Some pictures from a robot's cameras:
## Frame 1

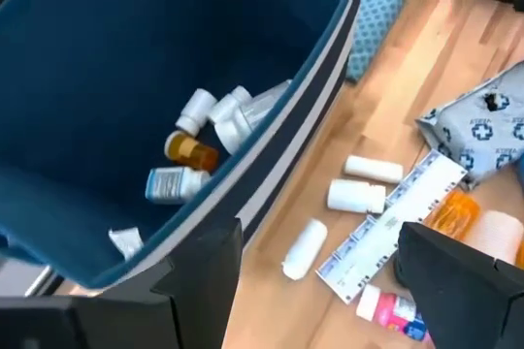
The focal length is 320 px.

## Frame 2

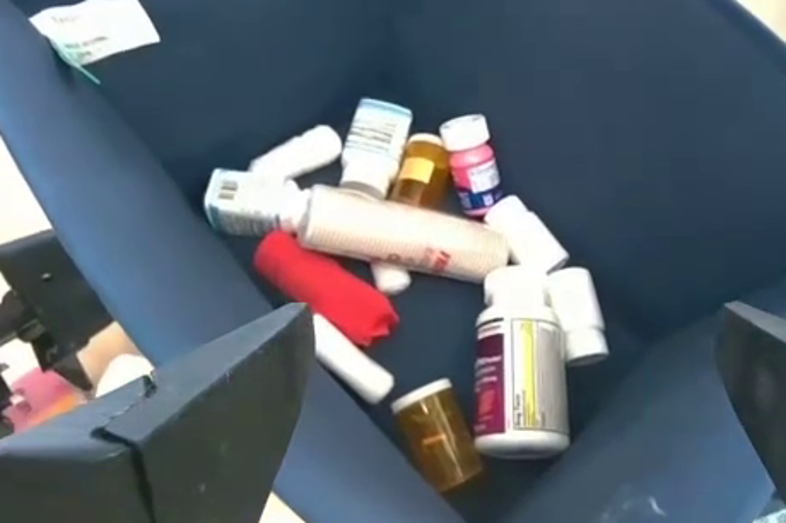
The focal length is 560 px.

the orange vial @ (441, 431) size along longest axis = 71 mm
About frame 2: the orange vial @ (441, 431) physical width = 45 mm
